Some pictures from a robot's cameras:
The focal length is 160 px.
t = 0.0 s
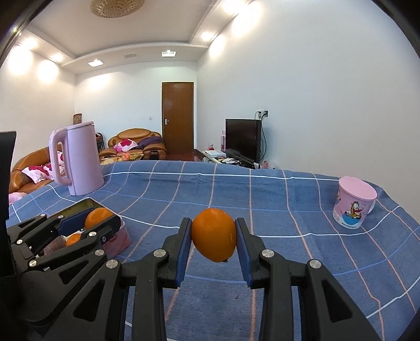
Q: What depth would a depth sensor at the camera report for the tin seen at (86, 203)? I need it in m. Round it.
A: 0.3
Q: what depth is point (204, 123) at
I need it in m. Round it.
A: 3.5
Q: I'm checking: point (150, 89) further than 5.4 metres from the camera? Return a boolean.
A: False
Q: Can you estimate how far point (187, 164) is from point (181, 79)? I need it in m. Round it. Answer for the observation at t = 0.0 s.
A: 4.3
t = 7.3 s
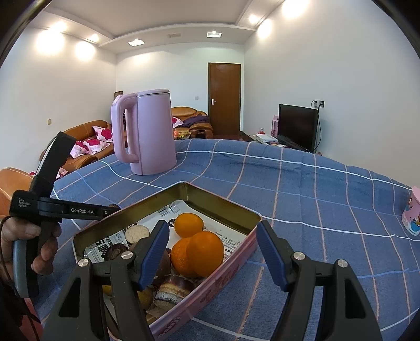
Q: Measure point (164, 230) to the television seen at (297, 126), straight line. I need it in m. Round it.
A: 1.8
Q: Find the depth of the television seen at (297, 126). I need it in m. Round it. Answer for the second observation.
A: 1.5
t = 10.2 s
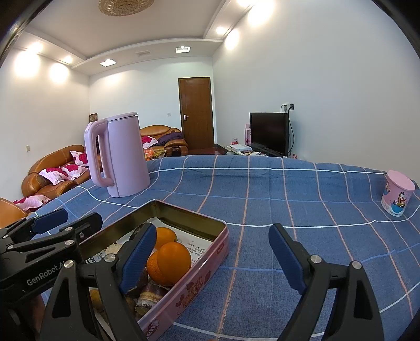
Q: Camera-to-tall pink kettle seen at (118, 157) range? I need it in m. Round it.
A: 0.3
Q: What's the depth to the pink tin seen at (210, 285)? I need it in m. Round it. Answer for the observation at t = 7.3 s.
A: 0.1
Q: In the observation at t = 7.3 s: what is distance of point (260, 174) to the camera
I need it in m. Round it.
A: 0.4
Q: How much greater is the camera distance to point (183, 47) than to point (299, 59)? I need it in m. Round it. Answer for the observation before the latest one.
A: 1.8
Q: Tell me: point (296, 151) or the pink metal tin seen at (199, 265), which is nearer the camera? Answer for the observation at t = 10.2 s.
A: pink metal tin seen at (199, 265)
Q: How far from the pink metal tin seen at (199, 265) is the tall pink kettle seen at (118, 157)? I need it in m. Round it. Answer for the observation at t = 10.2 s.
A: 0.3
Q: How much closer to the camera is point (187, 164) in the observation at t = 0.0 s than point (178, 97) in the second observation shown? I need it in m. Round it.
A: 3.3
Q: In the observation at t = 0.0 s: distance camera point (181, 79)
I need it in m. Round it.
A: 3.7
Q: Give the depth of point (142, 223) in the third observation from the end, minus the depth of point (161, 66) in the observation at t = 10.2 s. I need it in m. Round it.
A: -3.1
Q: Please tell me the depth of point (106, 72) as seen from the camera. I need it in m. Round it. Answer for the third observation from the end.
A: 2.9
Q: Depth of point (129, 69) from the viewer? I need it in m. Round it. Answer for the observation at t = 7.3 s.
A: 3.2
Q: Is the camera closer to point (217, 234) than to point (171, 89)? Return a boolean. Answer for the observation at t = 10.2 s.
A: True
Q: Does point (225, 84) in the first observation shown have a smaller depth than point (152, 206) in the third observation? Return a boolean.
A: False
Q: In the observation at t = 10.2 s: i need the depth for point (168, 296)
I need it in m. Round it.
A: 0.1
